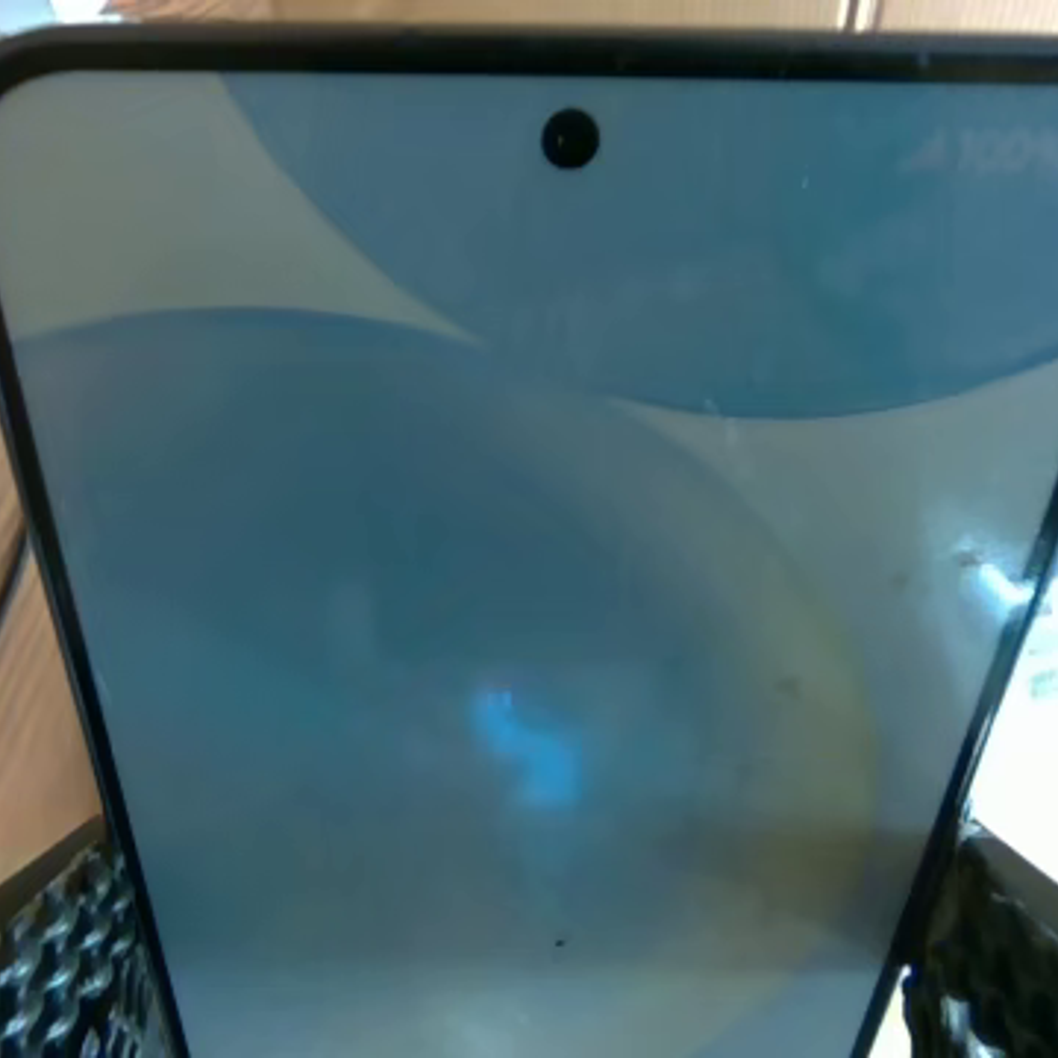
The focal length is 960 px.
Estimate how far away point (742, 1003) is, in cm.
9.2
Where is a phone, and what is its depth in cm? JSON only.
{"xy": [556, 357], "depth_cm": 6.3}
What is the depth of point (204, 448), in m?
0.066
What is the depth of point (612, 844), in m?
0.084
